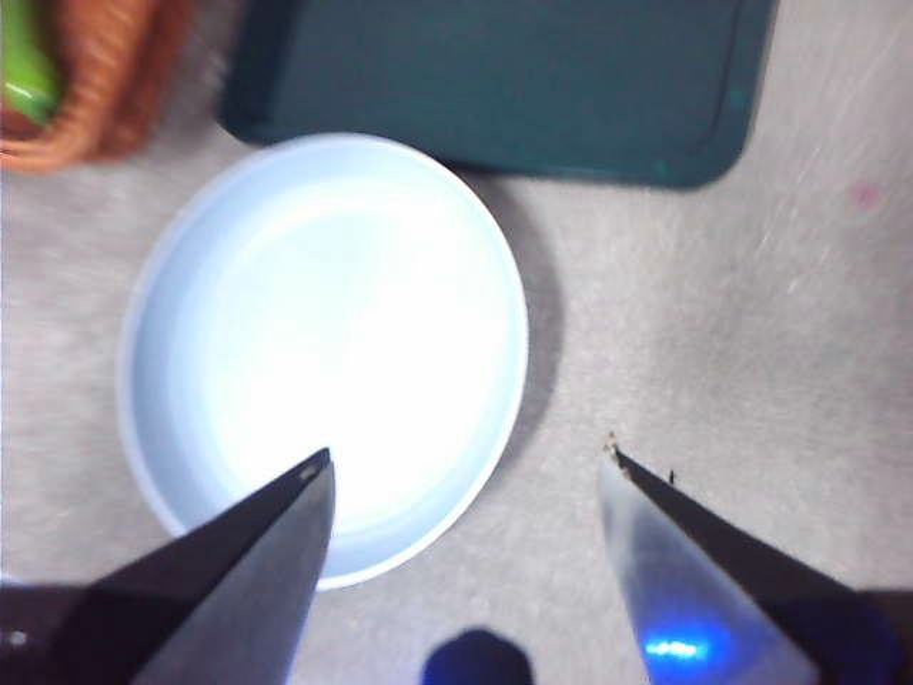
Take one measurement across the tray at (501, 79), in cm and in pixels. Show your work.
Physical span ~ 26.6 cm
Edges: (221, 94), (758, 94)
Span in the image = 758 - 221 = 537 px
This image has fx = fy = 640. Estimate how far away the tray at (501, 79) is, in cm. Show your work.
Distance from the camera = focal length * physical span / span in the image = 640 * 26.6 / 537 = 31.7 cm
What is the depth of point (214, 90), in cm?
35.6
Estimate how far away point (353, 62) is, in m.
0.329
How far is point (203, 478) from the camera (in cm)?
31.6
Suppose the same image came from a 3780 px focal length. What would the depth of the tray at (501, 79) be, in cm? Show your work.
Distance from the camera = focal length * physical span / span in the image = 3780 * 26.6 / 537 = 187.2 cm
